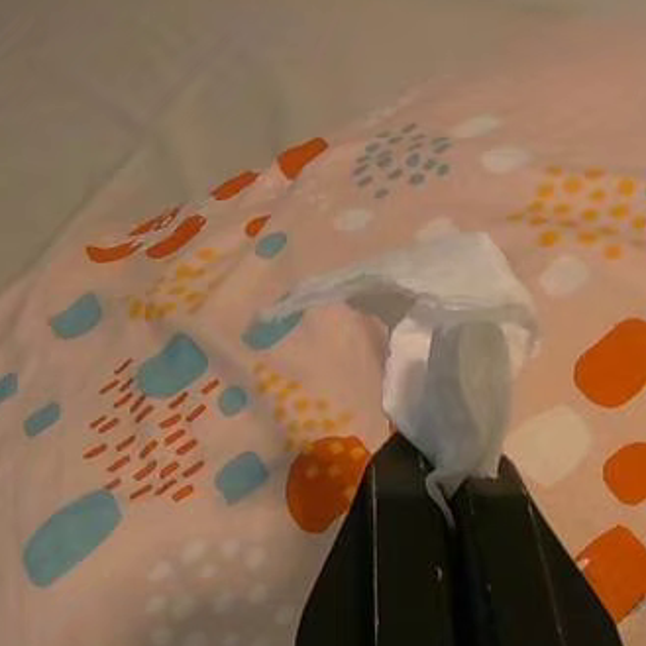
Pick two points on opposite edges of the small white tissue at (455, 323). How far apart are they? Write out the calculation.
Physical span ≈ 2.2 cm
Opposite edges: (383, 391), (511, 272)
Span in pixels = √((511 - 383)² + (391 - 272)²) = 175 px
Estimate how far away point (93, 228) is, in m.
0.618
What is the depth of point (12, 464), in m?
0.307
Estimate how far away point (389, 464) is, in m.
0.092
